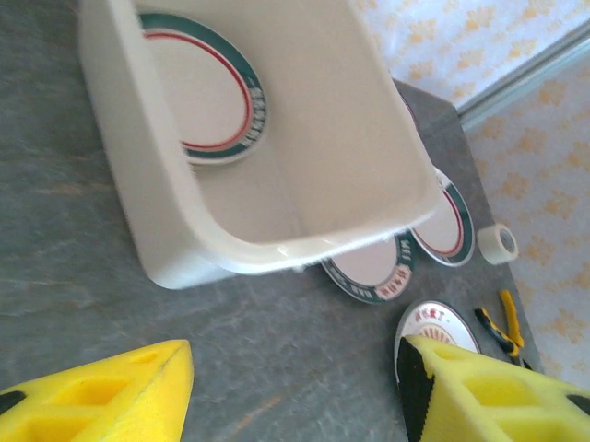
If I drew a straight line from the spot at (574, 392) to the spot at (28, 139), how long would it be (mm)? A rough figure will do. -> approximately 388 millimetres
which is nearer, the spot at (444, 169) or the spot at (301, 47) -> the spot at (301, 47)
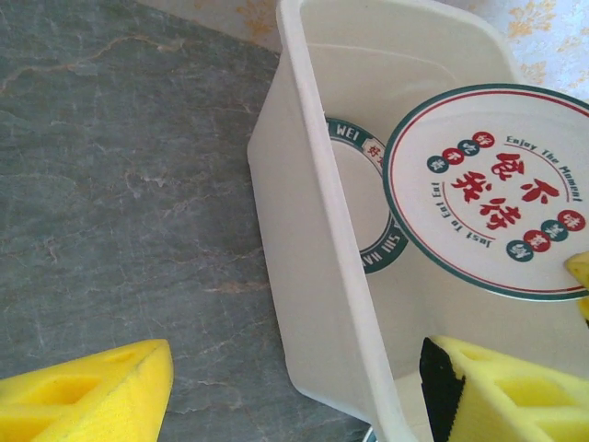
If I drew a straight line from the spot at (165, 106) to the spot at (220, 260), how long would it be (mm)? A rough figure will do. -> approximately 175 millimetres
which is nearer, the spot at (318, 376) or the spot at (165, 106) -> the spot at (318, 376)
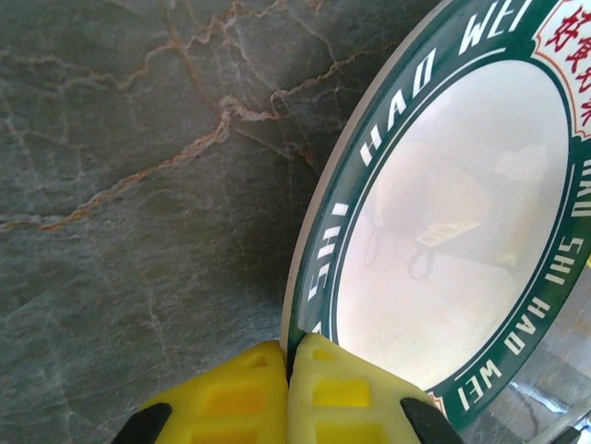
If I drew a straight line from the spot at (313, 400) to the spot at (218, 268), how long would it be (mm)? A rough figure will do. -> approximately 39 millimetres
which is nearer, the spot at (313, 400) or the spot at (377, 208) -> the spot at (313, 400)
